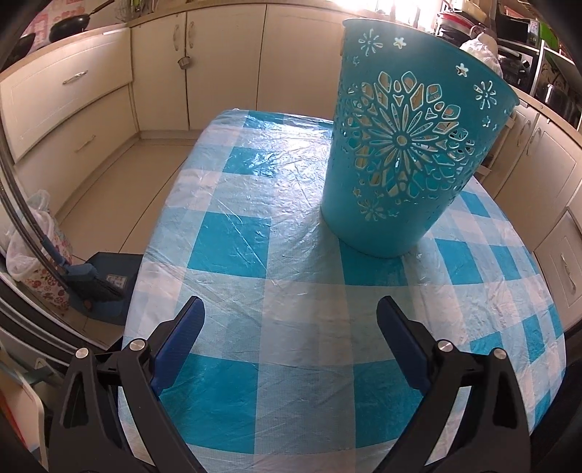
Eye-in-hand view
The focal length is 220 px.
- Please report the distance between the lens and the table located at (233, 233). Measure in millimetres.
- 166 millimetres.
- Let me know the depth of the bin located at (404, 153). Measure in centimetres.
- 10.0 centimetres.
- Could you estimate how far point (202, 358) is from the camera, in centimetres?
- 10.5 centimetres.
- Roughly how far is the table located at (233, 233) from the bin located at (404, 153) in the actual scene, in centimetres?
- 12.9 centimetres.
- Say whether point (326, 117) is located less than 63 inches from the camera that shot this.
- Yes.
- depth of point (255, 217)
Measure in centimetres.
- 17.9 centimetres.
